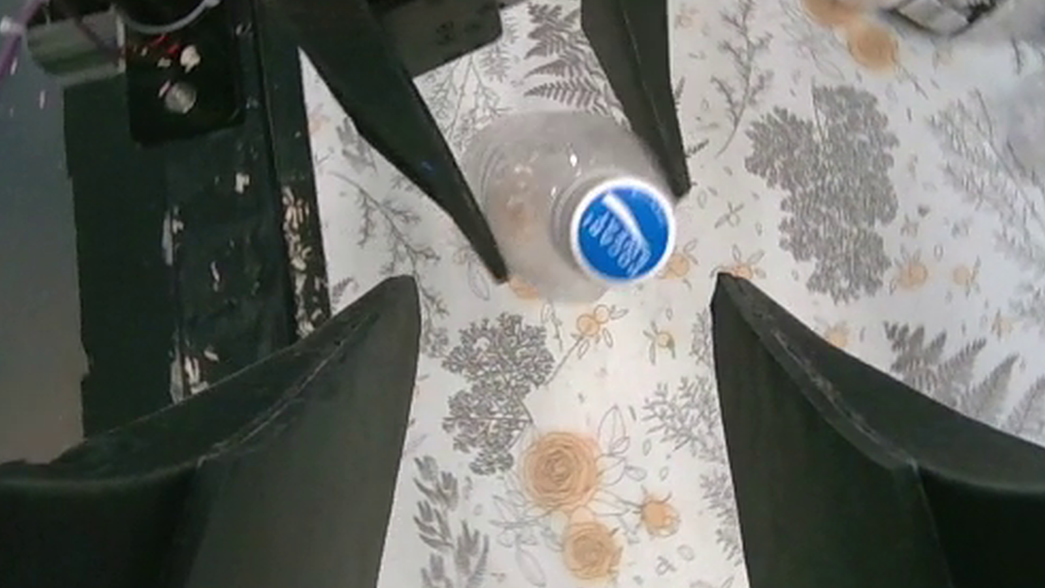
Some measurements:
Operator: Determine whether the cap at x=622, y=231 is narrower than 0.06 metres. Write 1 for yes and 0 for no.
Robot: 1
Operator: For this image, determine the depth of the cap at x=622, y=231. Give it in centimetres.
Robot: about 21.6 centimetres
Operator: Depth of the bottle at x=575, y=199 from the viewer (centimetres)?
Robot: about 22.0 centimetres
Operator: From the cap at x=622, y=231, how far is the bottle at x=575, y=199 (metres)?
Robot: about 0.015 metres
